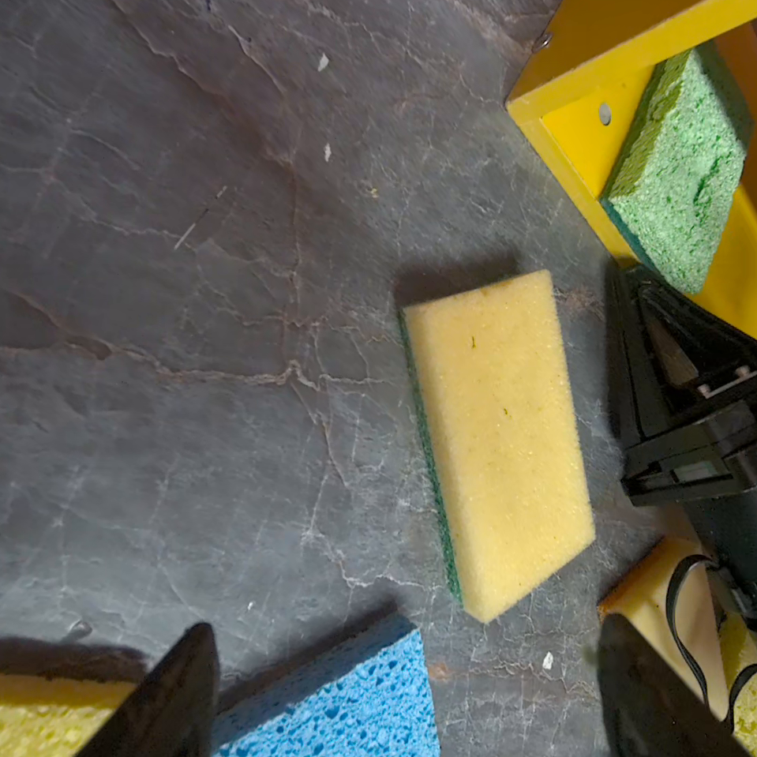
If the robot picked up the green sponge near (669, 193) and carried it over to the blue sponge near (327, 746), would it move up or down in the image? down
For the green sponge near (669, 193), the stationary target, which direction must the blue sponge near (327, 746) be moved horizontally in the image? right
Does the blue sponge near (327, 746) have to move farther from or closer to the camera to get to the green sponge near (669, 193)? farther
